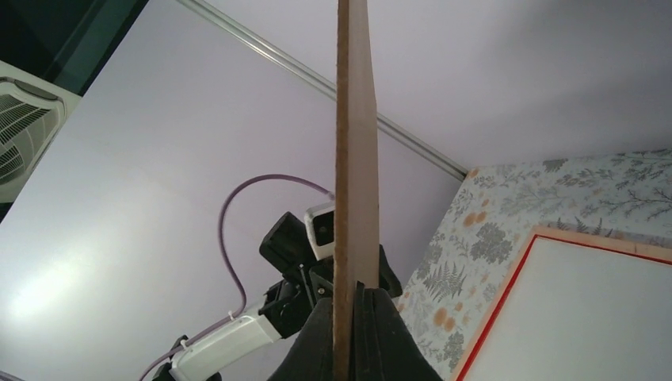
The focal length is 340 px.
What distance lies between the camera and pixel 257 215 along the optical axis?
893mm

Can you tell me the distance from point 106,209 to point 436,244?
2.725 ft

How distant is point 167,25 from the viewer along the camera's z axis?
84.5cm

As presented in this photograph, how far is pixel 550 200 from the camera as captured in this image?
0.60 m

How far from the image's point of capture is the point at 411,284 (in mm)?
891

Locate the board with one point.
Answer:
(354, 159)

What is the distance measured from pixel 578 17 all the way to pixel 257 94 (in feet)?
2.33

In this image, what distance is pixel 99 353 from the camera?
83.5 centimetres

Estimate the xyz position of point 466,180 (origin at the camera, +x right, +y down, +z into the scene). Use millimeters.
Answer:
(348, -35, 919)

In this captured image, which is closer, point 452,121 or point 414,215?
point 452,121

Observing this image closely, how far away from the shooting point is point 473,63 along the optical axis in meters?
0.51

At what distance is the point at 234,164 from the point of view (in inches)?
34.67

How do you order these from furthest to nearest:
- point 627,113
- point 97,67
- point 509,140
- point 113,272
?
point 97,67 > point 113,272 > point 509,140 > point 627,113

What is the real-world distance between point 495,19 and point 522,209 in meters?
0.39

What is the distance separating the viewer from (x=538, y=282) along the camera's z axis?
532mm

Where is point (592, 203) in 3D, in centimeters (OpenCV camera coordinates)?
(39.4, 1.5, 52.1)

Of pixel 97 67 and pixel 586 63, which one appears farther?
pixel 97 67

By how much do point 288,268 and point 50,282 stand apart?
71.8 cm
